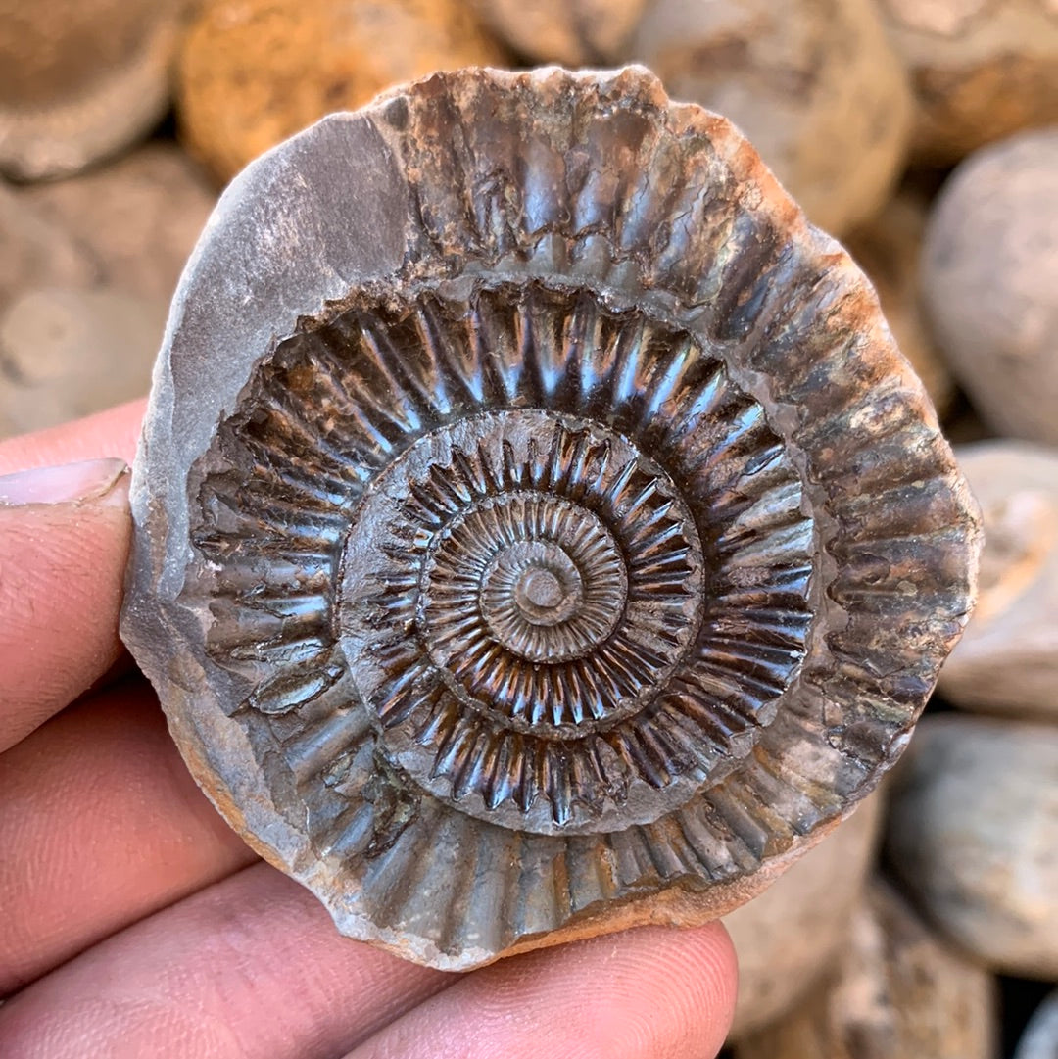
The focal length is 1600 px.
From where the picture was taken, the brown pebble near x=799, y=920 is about 20.2 centimeters away.
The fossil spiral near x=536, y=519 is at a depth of 14.2 centimeters.
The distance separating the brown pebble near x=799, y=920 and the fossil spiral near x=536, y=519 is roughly 8.5 centimeters.
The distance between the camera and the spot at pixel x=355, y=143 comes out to 14.2 centimeters.
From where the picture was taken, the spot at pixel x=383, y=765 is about 14.6 centimeters away.
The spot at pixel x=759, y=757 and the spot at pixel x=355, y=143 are 6.7 centimeters apart.
